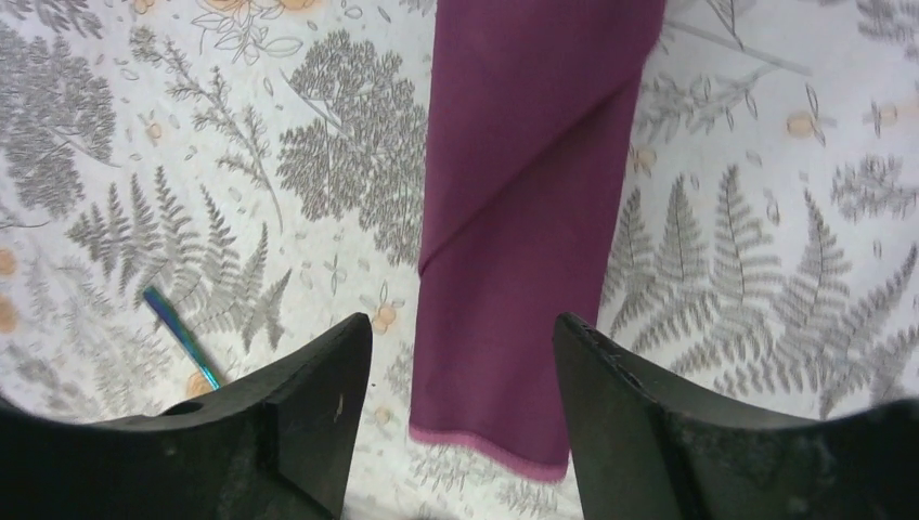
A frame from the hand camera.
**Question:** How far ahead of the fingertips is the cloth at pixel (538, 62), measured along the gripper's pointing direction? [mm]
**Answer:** 100 millimetres

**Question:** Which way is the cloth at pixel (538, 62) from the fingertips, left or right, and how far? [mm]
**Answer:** 30 millimetres to the right

